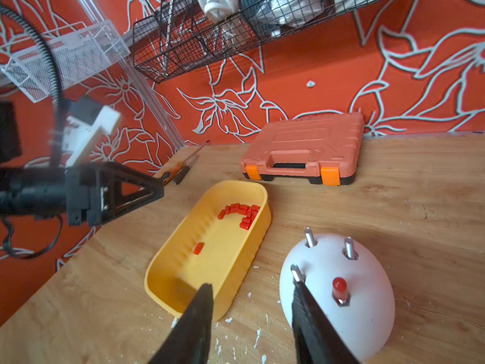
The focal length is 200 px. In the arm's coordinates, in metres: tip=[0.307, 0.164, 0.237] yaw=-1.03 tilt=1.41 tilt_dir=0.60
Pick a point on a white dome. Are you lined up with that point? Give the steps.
White dome: pixel (361, 314)
Where the gripper would land if it went straight down: below the image
Gap right in the image ≈ 0.054 m
Gap up in the image ≈ 0.030 m
Image right, in the arm's axes = (cos(yaw), sin(yaw)) = (cos(-1.03), sin(-1.03)) = (0.515, -0.857)
Image up, in the arm's axes = (-sin(yaw), cos(yaw)) = (0.857, 0.515)
Move = gap right * image right + gap up * image up = 0.054 * (0.515, -0.857) + 0.030 * (0.857, 0.515) = (0.054, -0.031) m
Goal = tip + move = (0.307, 0.164) + (0.054, -0.031) = (0.361, 0.133) m
Length of the move = sqrt(0.054^2 + (-0.031)^2) = 0.062 m
Lined up (within 0.02 m)? 0.062 >= 0.02, so no
